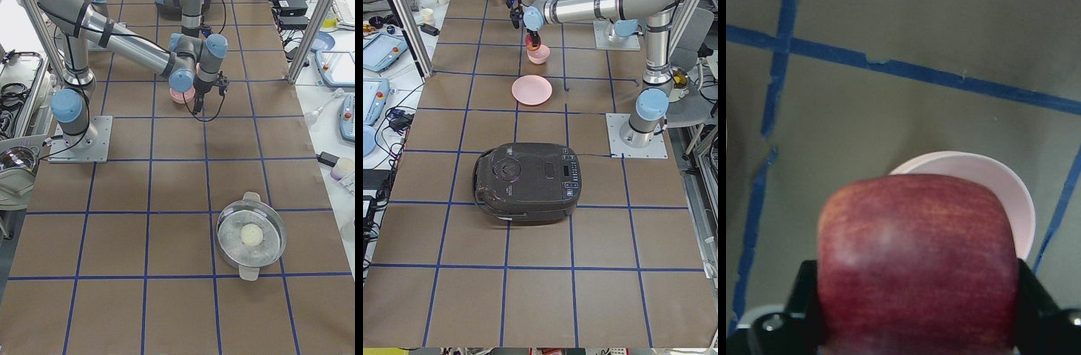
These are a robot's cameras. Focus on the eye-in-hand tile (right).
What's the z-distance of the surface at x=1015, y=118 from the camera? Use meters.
0.318

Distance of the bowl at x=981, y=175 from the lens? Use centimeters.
28.9

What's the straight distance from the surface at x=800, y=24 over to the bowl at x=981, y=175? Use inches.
6.1

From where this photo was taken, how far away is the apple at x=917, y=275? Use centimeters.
12.9

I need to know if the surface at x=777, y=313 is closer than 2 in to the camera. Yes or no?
No

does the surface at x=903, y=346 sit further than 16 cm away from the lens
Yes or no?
No

